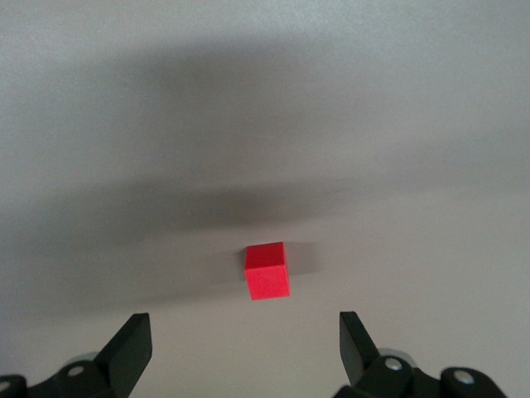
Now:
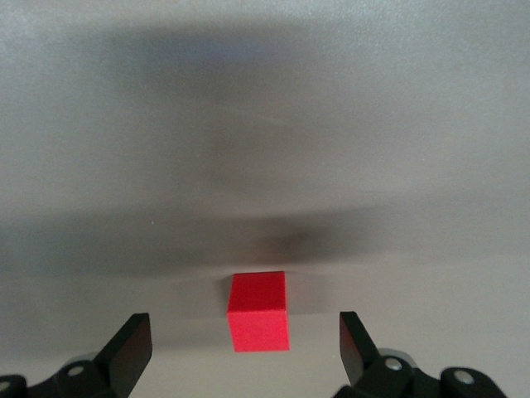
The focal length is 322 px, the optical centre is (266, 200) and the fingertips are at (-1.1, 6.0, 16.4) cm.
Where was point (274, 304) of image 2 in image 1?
[277, 261]
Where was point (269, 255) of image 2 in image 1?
[271, 229]
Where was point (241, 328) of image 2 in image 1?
[255, 281]
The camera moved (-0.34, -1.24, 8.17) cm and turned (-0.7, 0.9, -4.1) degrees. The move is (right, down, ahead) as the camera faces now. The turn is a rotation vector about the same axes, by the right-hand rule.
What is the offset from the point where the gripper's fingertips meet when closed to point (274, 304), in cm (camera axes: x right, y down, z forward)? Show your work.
In image 1: (277, 261)
Lens distortion: small
With the camera's turn undone = (277, 261) rotated by (0.7, -0.9, 4.1) degrees = (268, 257)
Disparity in y = 257 - 304 = -47 px
Pixels from centre = 257 - 200 = 57 px
Depth = (focal length × move down - pixels from centre × move ahead) / disparity = (322 × (-1.24) - 57 × 8.17) / (-47) = (-399.28 - 465.69) / (-47) = -864.97 / (-47) = 18.4 cm
Right of the camera = (x - centre x) × depth / focal length = (274 - 266) × 18.4 / 322 = 0.5 cm
Down from the camera = (y - centre y) × depth / focal length = (304 - 200) × 18.4 / 322 = 5.9 cm
From the fingertips = (right, down, depth) - fingertips = (0.5, 5.9, 18.4) - (-1.1, 6.0, 16.4) = (1.6, -0.1, 2.0) cm
Would the fingertips close on that exact spot? no
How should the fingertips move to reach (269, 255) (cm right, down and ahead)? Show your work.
In image 1: (271, 229)
Lens distortion: small
With the camera's turn undone = (271, 229) rotated by (0.7, -0.9, 4.1) degrees = (264, 225)
Disparity in y = 225 - 255 = -30 px
Pixels from centre = 225 - 200 = 25 px
Depth = (focal length × move down - pixels from centre × move ahead) / disparity = (322 × (-1.24) - 25 × 8.17) / (-30) = (-399.28 - 204.25) / (-30) = -603.53 / (-30) = 20.1 cm
Right of the camera = (x - centre x) × depth / focal length = (269 - 266) × 20.1 / 322 = 0.2 cm
Down from the camera = (y - centre y) × depth / focal length = (255 - 200) × 20.1 / 322 = 3.4 cm
From the fingertips = (right, down, depth) - fingertips = (0.2, 3.4, 20.1) - (-1.1, 6.0, 16.4) = (1.3, -2.6, 3.7) cm
Would the fingertips close on that exact spot? no
